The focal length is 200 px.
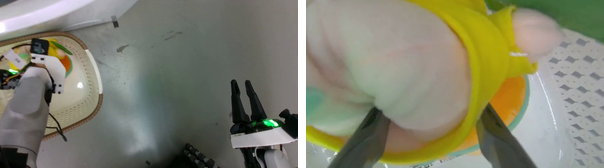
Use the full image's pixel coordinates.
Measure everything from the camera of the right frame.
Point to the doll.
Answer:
(389,56)

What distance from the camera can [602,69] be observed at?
0.410 ft

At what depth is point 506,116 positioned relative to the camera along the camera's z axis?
0.14 meters

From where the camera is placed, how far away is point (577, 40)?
13.1 cm

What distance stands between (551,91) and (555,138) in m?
0.04

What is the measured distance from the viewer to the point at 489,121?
3.44 inches

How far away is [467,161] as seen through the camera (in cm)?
20.7

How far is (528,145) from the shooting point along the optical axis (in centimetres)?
20.3

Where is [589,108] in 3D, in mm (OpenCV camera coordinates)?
(96, 18, 151)

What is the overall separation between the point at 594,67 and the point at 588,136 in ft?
0.20

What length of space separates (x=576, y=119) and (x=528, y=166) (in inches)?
4.93

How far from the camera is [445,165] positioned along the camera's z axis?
0.21m

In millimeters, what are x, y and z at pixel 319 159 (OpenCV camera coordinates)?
(-145, 81, 197)

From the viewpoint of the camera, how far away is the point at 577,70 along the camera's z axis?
14.5 cm

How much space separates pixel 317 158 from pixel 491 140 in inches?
8.11
